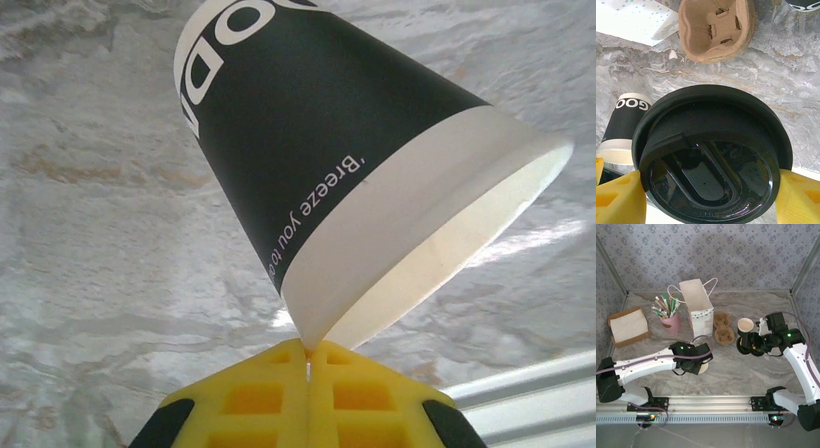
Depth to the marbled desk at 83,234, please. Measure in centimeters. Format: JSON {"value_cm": 22.6}
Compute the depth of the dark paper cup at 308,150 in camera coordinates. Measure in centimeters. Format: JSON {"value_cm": 8.3}
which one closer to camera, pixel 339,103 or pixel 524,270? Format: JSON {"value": "pixel 339,103"}
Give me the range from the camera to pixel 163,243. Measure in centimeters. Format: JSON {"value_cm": 22.1}
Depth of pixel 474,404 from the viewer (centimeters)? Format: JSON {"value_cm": 22.1}
